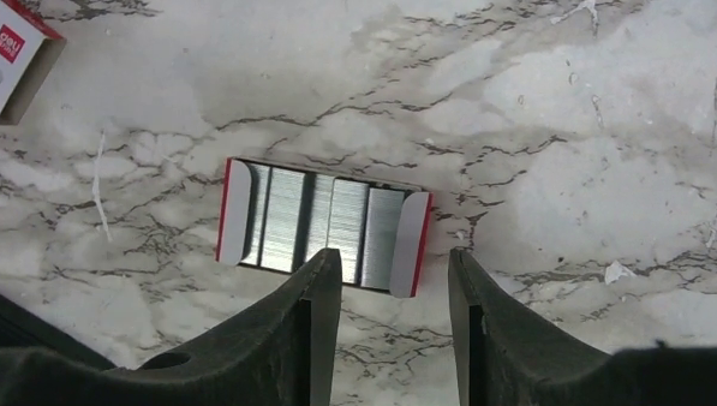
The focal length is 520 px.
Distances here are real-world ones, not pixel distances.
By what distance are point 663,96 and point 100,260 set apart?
0.709 ft

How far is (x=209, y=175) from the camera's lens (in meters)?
0.199

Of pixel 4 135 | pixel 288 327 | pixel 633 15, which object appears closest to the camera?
pixel 288 327

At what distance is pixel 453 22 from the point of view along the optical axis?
0.172 metres

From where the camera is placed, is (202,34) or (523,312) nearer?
(523,312)

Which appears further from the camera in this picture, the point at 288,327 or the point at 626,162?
the point at 626,162

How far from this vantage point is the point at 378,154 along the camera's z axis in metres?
0.185

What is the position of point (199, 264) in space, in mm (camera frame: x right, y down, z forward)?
(-60, 24, 206)

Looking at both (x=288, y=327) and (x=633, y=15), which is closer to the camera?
(x=288, y=327)

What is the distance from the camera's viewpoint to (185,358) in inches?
3.04

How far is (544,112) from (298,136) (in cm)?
8.7

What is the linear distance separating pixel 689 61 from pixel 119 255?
218 mm

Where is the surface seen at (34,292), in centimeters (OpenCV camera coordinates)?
(-12.9, 3.6, 22.3)

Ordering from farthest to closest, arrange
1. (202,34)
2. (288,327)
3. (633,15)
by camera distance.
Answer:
(202,34) > (633,15) > (288,327)

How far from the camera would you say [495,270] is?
18.4 centimetres

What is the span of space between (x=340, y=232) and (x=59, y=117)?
0.383ft

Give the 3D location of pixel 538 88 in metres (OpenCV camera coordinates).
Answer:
(0.061, -0.039, 0.170)

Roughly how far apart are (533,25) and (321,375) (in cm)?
12.8

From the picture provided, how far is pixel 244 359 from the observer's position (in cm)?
7.4

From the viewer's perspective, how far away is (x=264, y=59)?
18.8 cm

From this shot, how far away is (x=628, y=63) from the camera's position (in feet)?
0.534

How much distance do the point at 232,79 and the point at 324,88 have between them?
0.034 meters

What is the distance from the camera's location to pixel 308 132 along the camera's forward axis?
189 millimetres
